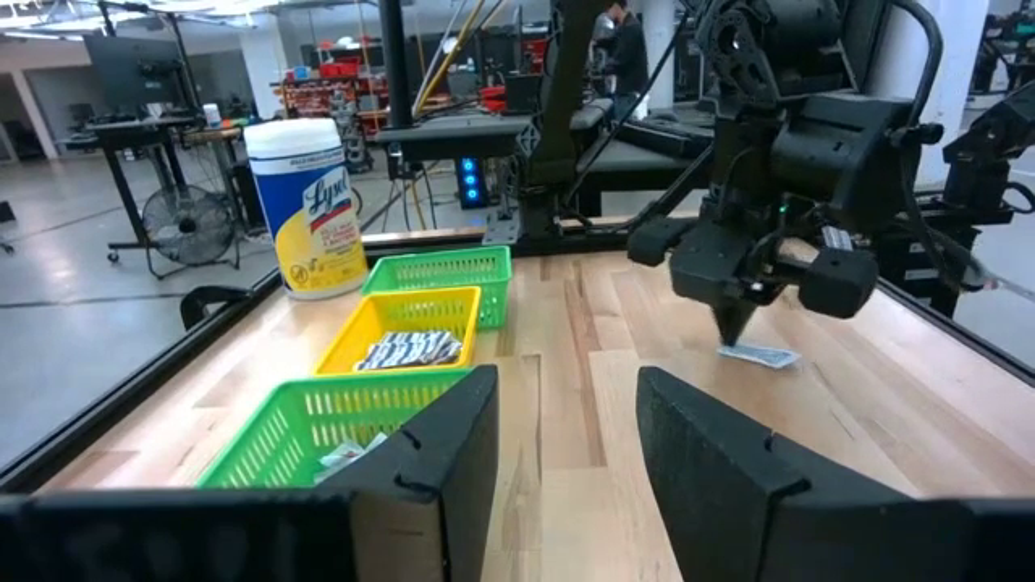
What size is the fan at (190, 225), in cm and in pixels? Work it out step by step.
True span: about 57.7 cm
Edges: (147, 231), (234, 220)
Apparent span = sqrt((234 - 147)^2 + (231 - 220)^2) = 88 px
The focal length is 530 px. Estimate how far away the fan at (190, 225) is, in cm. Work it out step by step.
Depth = focal length * true span / apparent span = 530 * 57.7 / 88 = 347.5 cm
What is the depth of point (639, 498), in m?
0.348
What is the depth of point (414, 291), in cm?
56.3
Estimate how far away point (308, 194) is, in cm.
66.7
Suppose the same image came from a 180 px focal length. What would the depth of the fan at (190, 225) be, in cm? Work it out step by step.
Depth = focal length * true span / apparent span = 180 * 57.7 / 88 = 118.0 cm
